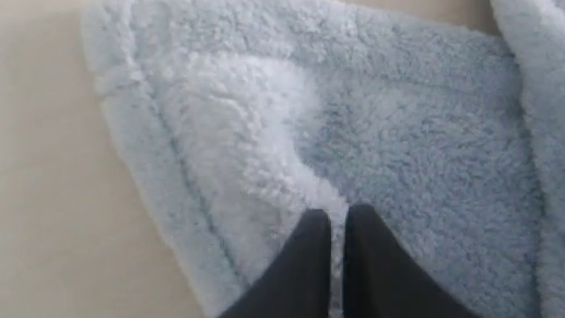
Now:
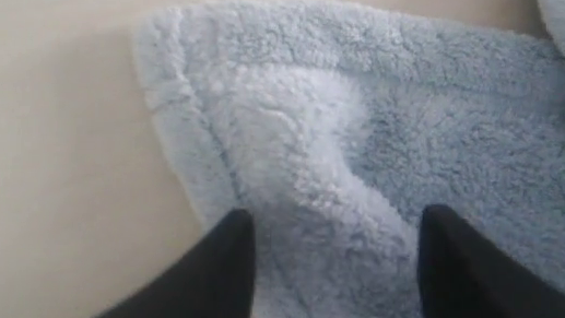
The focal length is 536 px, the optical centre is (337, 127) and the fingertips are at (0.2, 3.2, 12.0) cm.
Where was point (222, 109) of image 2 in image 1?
[172, 96]
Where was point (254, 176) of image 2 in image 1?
[203, 164]
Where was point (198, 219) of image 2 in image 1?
[146, 206]
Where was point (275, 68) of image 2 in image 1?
[228, 56]
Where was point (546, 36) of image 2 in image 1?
[497, 33]
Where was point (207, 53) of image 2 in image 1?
[158, 38]
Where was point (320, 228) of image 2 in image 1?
[268, 216]
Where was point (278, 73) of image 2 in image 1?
[230, 61]
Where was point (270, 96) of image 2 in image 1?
[222, 84]
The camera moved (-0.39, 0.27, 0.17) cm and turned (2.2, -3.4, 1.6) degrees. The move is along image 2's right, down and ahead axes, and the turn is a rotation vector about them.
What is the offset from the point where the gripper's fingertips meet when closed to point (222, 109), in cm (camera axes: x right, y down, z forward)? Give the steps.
Match in image 1: (172, 96)
Lens distortion: small, but the shift is too small to rely on once the turn is undone
Estimated depth ≈ 12.7 cm
Right of the camera = (x - centre x) × depth / focal length = (222 - 337) × 12.7 / 536 = -2.7 cm
Down from the camera = (y - centre y) × depth / focal length = (109 - 127) × 12.7 / 536 = -0.4 cm
Offset = (right, down, depth) - fingertips = (-2.7, -0.4, 12.7) - (0.2, 3.2, 12.0) = (-2.9, -3.6, 0.7) cm
Would the fingertips close on that exact spot? no
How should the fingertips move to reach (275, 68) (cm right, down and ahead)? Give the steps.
Match in image 1: (228, 56)
Lens distortion: small
Without the rotation = (228, 56) rotated by (-2.2, 3.4, -1.6) degrees = (260, 80)
Parallax in x = 260 - 275 = -15 px
Pixels from centre = 260 - 337 = -77 px
Depth = (focal length × move right - pixels from centre × move ahead) / parallax = (536 × (-0.39) - (-77) × 0.17) / (-15) = (-209.04 - (-13.09)) / (-15) = -195.95 / (-15) = 13.1 cm
Right of the camera = (x - centre x) × depth / focal length = (275 - 337) × 13.1 / 536 = -1.5 cm
Down from the camera = (y - centre y) × depth / focal length = (68 - 127) × 13.1 / 536 = -1.4 cm
Offset = (right, down, depth) - fingertips = (-1.5, -1.4, 13.1) - (0.2, 3.2, 12.0) = (-1.7, -4.6, 1.1) cm
Would the fingertips close on that exact spot? no
